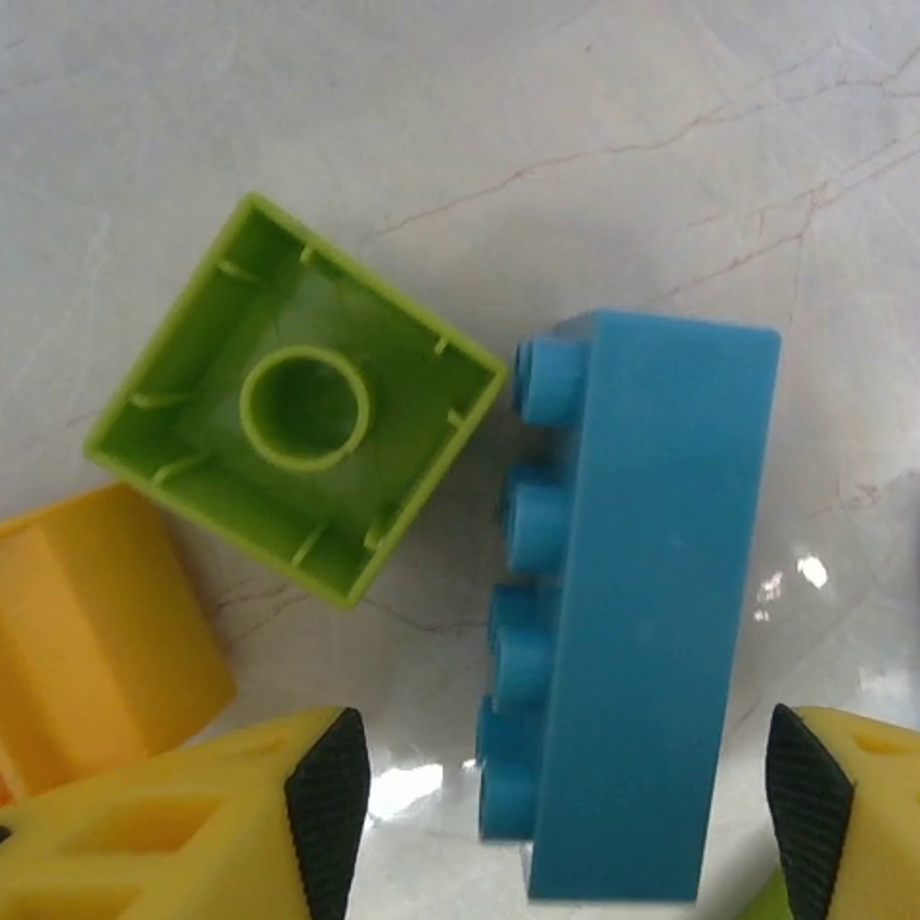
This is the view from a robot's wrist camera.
Query: Direction check: does moving the long blue brick at (633, 614) to the orange brick at (77, 633) mean going left or right in the image?
Result: Left.
Query: Which side of the upturned lime green brick at (298, 395) are the jaws on in the picture, left or right?
Result: Right.
Query: Can you tell me whether the gripper should move up or down in the image to get away from the orange brick at (77, 633)?
Result: Down.
Query: Based on this camera view, which vertical direction (up or down) moves the gripper away from the long blue brick at (633, 614)?
Result: Down.
